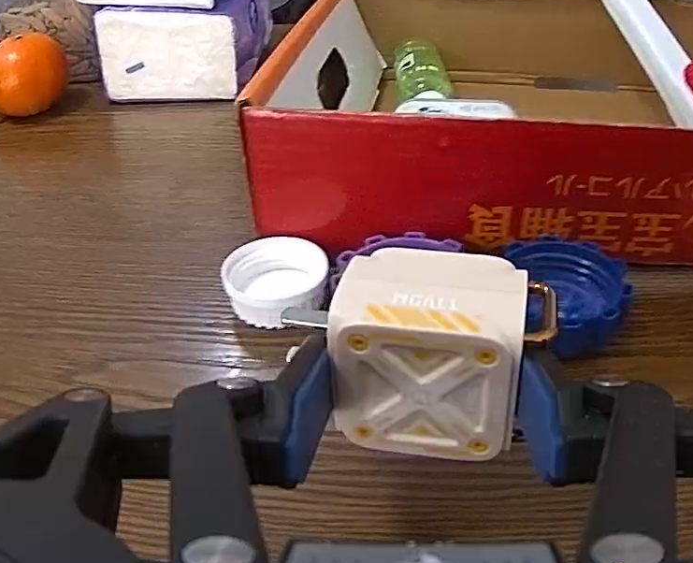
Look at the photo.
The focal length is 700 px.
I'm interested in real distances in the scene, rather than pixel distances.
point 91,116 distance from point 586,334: 35.9 cm
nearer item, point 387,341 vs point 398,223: point 387,341
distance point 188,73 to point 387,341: 35.3 cm
